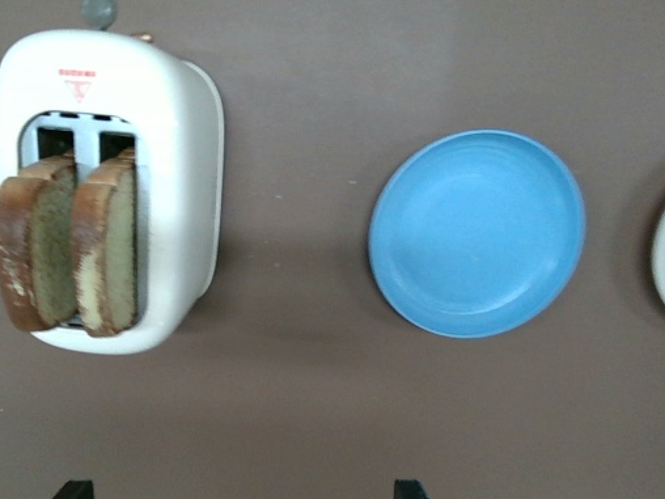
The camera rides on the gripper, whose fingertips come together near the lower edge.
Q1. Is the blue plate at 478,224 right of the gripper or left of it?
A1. Right, no doubt.

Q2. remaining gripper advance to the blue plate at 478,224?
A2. Close to 13.3 in.

